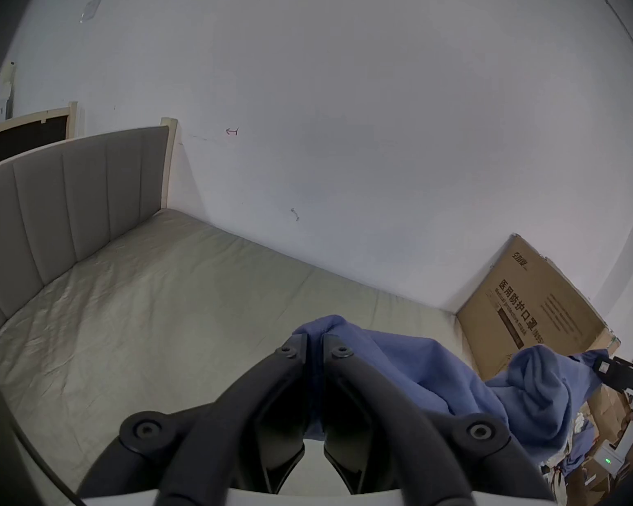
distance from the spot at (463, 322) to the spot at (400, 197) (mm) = 706
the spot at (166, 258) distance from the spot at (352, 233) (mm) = 679
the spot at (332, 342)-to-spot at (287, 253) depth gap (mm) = 870
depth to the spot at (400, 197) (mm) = 798
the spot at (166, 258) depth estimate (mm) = 658
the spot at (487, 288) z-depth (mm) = 881
